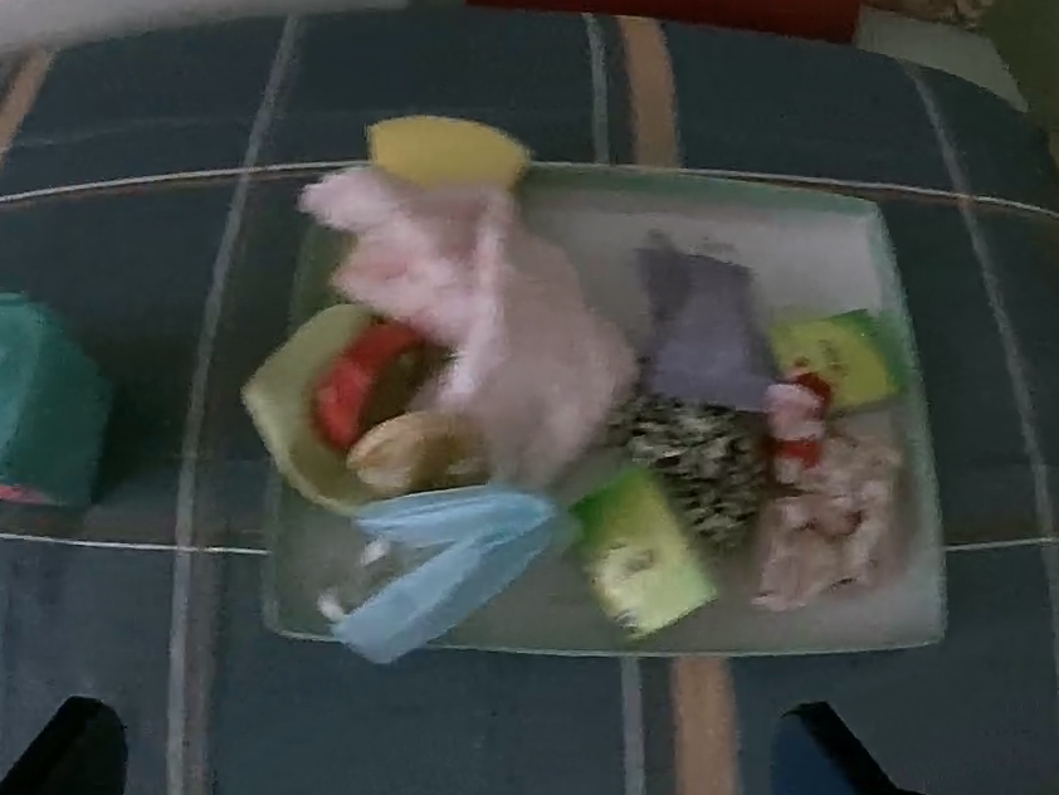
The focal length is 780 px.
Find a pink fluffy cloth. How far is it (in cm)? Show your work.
Location: (541, 371)
Endpoints: (373, 167), (581, 453)
Span in pixels = √((581 − 373)² + (453 − 167)²) = 354 px
Physical span ≈ 14.6 cm
Distance from the camera = focal length × physical span / span in pixels = 780 × 14.6 / 354 = 32.2 cm
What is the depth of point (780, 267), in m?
0.359
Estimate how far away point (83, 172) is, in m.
0.419
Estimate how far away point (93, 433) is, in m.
0.352
